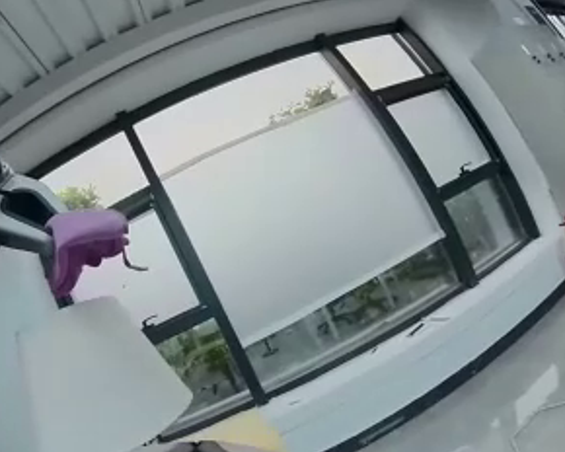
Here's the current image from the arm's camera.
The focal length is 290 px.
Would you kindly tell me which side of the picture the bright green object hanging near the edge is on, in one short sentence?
The object hanging near the left edge is purple, not bright green.
Tell me the distance from the camera to the surface at (458, 326). Round it.
approx. 5 feet
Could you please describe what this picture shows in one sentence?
A tilted, wide-angle view shows a room with large dark-framed windows partly covered by pale panels, greenery outside, and a purple object near the left edge.
Can you tell if the surface at (244, 281) is closer to the camera than the point at (90, 371)?
no
Can you estimate how far the surface at (150, 98) is from the point at (90, 371)? Round it.
approx. 7 feet
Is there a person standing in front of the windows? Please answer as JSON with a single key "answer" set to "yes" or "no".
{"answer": "no"}
How far into the scene is the surface at (299, 386), counting from the camera? Round it.
approx. 5 feet
